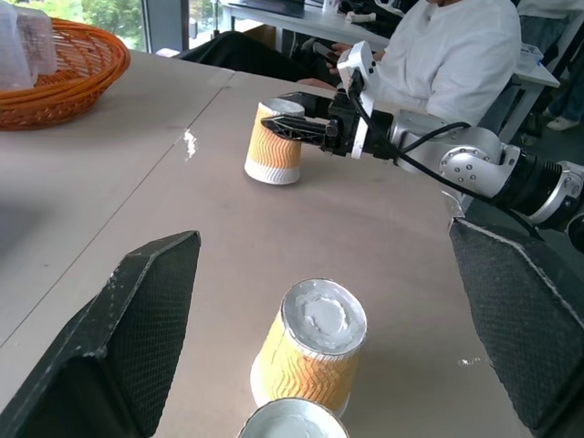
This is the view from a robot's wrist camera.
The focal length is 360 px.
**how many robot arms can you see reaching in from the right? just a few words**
just one

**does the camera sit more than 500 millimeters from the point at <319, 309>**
no

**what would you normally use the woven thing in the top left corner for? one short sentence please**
it's a basket, used for holding or carrying things.

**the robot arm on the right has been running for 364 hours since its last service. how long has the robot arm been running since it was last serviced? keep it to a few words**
364 hours

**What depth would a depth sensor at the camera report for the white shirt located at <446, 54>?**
approx. 840 millimeters

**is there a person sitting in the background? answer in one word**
yes

